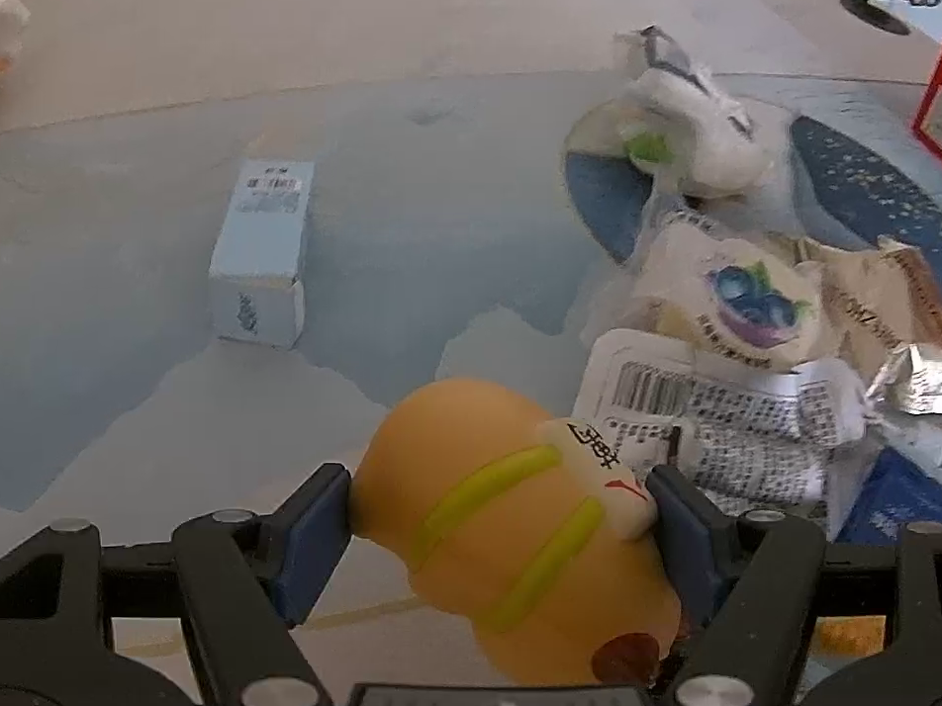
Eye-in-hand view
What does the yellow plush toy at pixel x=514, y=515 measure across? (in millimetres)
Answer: Looks like 41 millimetres.
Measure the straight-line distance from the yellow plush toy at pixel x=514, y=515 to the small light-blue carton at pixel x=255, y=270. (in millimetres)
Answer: That's roughly 153 millimetres.
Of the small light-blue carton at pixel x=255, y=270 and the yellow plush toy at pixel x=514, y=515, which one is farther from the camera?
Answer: The small light-blue carton is more distant.
